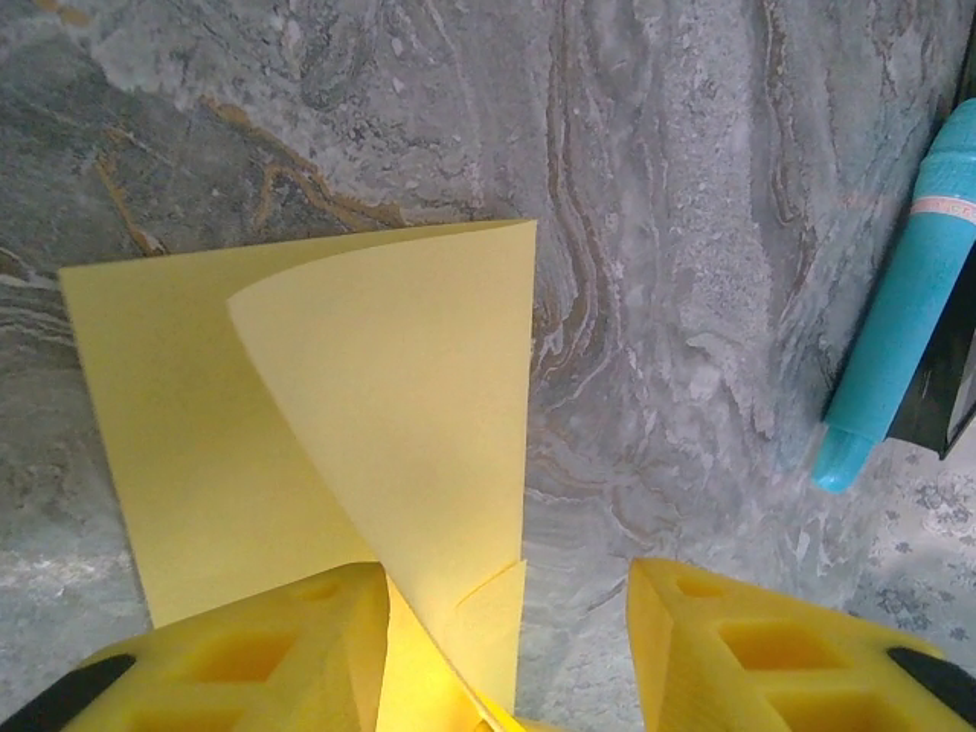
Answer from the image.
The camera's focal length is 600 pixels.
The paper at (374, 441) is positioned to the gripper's left.
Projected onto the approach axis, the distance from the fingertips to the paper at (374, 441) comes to 4.5 cm.
